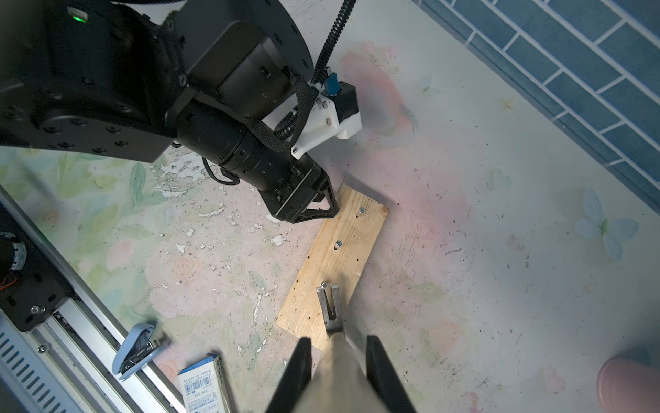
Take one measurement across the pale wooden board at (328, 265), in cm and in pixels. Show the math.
Real size ≈ 7.7 cm
Opposite edges: (307, 255), (358, 280)
Apparent size = √((358 − 307)² + (280 − 255)²) = 57 px
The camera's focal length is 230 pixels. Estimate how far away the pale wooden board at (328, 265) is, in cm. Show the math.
Distance = focal length × real size ÷ apparent size = 230 × 7.7 ÷ 57 = 31.1 cm
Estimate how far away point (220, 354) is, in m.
0.330
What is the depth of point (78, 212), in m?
0.353
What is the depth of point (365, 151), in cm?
39.5
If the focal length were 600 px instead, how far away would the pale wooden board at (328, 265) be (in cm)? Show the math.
Distance = focal length × real size ÷ apparent size = 600 × 7.7 ÷ 57 = 81.1 cm
